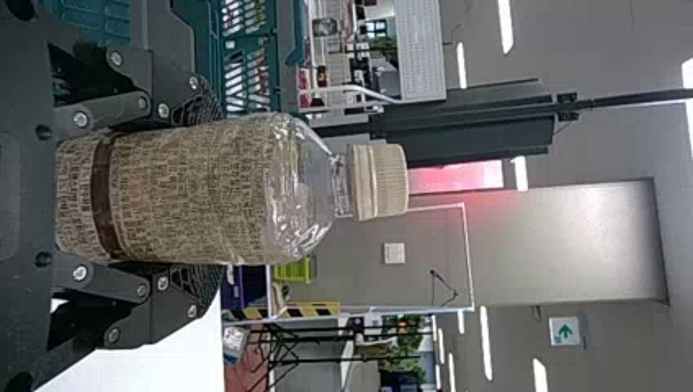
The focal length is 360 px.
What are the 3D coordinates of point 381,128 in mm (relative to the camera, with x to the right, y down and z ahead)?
(126, -280, 1499)

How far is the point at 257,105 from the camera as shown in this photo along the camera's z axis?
22.12 inches

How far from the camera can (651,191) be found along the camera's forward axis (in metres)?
2.06

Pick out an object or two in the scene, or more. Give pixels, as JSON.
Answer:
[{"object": "bottle", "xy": [183, 191]}]

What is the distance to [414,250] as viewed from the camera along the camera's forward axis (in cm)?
219.8

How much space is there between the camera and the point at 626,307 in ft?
7.60

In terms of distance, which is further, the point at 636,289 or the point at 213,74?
the point at 636,289

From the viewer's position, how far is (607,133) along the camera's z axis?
8.058 feet

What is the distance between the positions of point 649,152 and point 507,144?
1.23 meters

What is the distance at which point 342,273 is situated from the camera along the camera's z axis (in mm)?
2250

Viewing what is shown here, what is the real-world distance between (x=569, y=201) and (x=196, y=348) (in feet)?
7.09

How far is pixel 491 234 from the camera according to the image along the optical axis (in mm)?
2142

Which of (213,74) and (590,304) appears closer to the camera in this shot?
(213,74)

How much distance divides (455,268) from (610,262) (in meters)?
0.89

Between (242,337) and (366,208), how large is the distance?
7.929 feet

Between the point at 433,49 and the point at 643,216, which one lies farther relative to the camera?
the point at 643,216

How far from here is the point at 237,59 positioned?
1.862 feet

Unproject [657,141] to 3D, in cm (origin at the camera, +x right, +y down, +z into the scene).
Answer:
(176.9, -30.8, 203.2)
